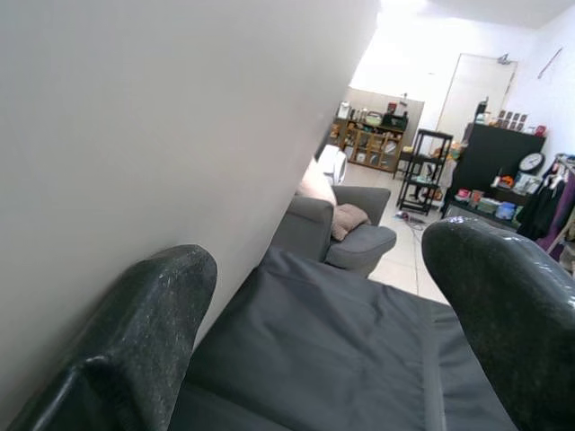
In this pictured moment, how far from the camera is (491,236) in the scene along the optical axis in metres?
0.078

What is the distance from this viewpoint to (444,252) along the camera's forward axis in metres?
0.091

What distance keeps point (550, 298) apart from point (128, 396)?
7.1 cm

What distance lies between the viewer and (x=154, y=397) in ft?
0.210

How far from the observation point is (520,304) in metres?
0.064

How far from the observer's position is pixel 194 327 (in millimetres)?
84

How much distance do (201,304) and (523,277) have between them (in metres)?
0.068

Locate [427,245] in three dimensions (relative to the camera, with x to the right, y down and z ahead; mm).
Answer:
(38, 10, 100)

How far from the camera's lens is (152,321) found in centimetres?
6.6

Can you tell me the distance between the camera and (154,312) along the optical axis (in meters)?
0.067

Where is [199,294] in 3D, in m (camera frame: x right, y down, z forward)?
(-0.021, 0.020, 0.085)

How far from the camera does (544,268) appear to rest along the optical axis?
0.065m

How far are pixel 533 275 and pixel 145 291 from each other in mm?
70

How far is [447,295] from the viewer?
8.9 centimetres

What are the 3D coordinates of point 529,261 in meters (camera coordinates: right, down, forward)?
(0.045, 0.010, 0.068)

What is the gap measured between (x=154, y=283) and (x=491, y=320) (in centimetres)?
6.5
